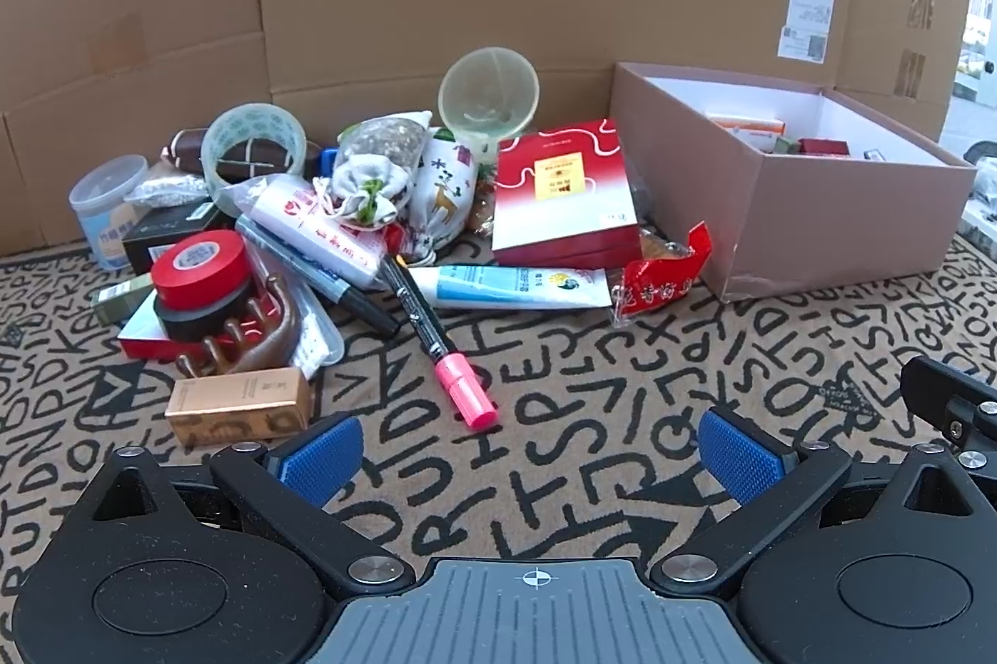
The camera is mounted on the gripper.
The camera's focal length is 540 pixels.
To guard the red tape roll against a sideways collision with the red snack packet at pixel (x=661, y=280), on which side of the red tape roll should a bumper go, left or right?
Right
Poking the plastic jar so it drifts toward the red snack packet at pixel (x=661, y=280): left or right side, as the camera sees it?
Left
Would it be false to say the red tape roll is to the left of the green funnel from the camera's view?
No
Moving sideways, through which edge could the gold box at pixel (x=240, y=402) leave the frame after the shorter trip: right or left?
Left
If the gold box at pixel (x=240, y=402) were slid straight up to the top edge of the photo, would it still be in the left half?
Yes
